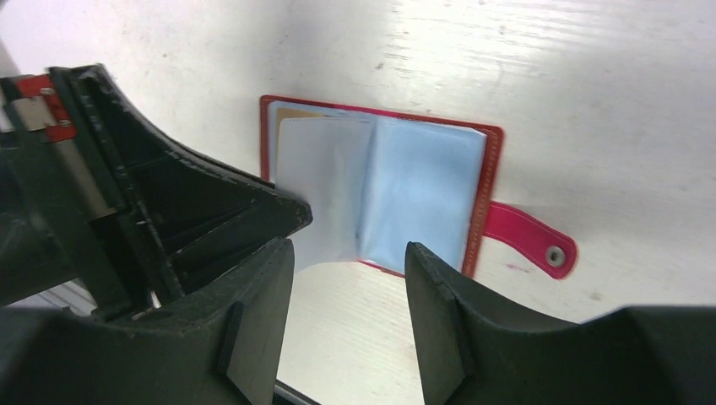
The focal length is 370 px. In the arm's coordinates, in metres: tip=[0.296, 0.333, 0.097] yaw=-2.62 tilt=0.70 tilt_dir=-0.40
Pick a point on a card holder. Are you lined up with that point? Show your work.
Card holder: pixel (391, 172)
Going straight down, the gripper lands at: (410, 193)
Error right in the picture ≈ -0.012 m
Error up in the picture ≈ 0.011 m
Picture right, in the arm's axes = (cos(yaw), sin(yaw)) = (cos(-2.62), sin(-2.62)) = (-0.867, -0.498)
Picture up, in the arm's axes = (-sin(yaw), cos(yaw)) = (0.498, -0.867)
Move = error right × picture right + error up × picture up = -0.012 × (-0.867, -0.498) + 0.011 × (0.498, -0.867) = (0.016, -0.004) m
Goal = tip + move = (0.296, 0.333) + (0.016, -0.004) = (0.312, 0.329) m
Length of the move = √(0.016² + (-0.004)²) = 0.016 m
Lined up (within 0.02 m)? 0.016 < 0.02, so yes
